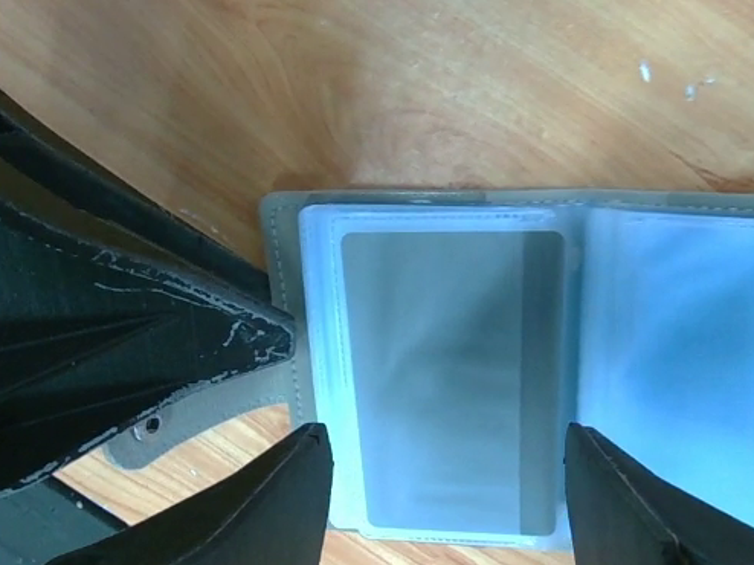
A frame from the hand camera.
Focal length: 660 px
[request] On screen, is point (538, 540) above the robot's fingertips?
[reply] No
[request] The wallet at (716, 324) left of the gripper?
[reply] No
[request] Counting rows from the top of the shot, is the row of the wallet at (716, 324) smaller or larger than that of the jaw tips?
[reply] Smaller
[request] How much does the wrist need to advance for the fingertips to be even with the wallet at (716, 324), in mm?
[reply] Roughly 17 mm
